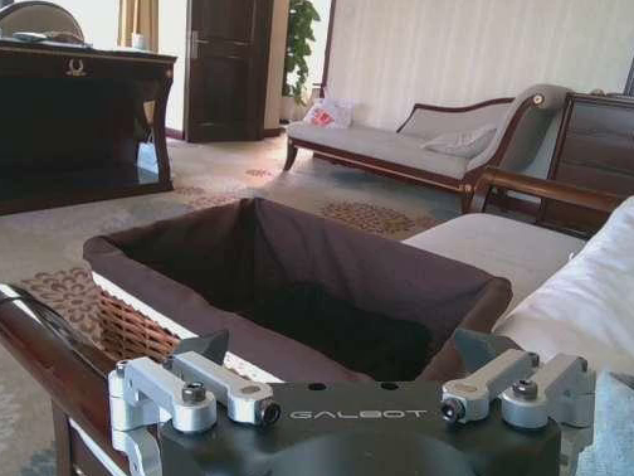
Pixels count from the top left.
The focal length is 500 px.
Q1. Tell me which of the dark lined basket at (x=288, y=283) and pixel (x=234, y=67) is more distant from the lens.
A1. Pixel (x=234, y=67).

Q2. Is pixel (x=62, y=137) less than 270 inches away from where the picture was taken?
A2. Yes.

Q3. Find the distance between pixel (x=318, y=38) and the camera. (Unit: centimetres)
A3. 550.6 centimetres.

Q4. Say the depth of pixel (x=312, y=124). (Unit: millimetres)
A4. 3703 millimetres.

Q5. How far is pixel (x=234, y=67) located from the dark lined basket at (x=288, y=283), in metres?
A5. 4.143 metres.

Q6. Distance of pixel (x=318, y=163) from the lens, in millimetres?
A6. 4222 millimetres.

